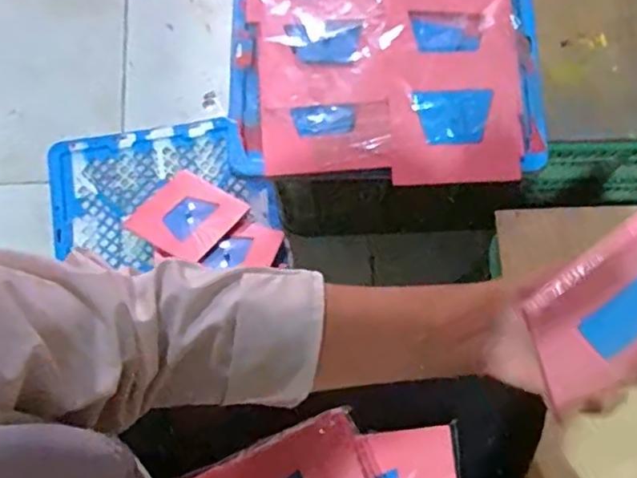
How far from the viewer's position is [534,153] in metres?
0.682

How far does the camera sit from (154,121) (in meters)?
1.090

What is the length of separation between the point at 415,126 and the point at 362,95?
0.220 feet

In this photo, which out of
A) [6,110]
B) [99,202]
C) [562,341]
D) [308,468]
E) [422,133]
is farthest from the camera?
[6,110]

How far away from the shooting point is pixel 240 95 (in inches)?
28.42

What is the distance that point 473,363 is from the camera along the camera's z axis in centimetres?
36.4

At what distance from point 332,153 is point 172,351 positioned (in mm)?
376

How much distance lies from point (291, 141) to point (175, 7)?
2.071 ft

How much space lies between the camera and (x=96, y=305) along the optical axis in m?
0.320

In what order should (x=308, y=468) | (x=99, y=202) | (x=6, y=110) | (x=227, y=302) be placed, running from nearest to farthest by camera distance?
(x=227, y=302), (x=308, y=468), (x=99, y=202), (x=6, y=110)

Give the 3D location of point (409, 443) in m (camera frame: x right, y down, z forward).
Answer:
(0.065, 0.145, 0.421)

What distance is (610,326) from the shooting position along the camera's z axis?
1.082ft

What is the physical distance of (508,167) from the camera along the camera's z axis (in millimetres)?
664

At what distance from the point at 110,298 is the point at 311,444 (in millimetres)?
184

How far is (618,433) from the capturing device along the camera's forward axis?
1.864 ft

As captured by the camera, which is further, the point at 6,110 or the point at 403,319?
the point at 6,110

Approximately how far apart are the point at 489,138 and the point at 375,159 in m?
0.127

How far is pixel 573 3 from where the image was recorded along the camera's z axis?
29.66 inches

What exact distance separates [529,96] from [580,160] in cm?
13.4

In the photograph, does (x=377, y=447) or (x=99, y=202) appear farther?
(x=99, y=202)

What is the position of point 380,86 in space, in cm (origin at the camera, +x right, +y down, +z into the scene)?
(7.0, -16.4, 67.5)

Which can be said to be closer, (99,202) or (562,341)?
(562,341)

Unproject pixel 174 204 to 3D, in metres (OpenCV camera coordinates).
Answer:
(-0.231, -0.053, 1.029)
